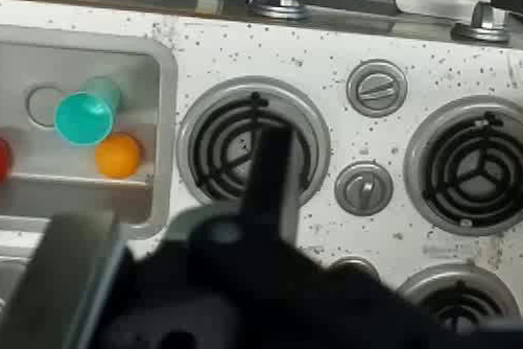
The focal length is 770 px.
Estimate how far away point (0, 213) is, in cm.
66.9
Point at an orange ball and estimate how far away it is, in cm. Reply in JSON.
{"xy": [121, 149], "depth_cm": 69.2}
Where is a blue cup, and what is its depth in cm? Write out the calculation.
Pixel: (89, 108)
Endpoints: (64, 138), (116, 86)
Apparent size = √((116 - 64)² + (138 - 86)²) = 74 px
Actual size ≈ 6.3 cm
Distance = focal length × actual size / apparent size = 770 × 6.3 / 74 = 65.6 cm
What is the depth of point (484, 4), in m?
0.720
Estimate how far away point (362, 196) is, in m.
0.672
